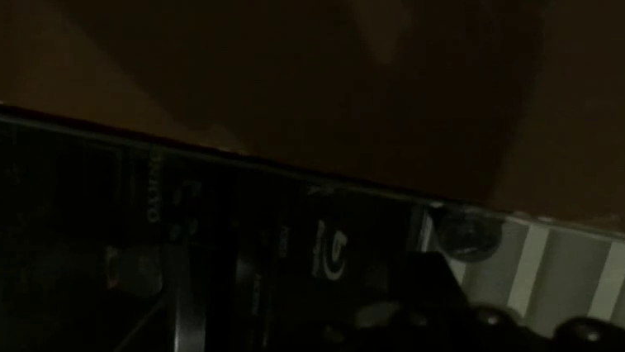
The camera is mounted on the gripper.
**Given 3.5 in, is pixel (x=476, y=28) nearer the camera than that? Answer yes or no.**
no

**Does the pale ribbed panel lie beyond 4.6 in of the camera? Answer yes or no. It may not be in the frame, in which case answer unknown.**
yes

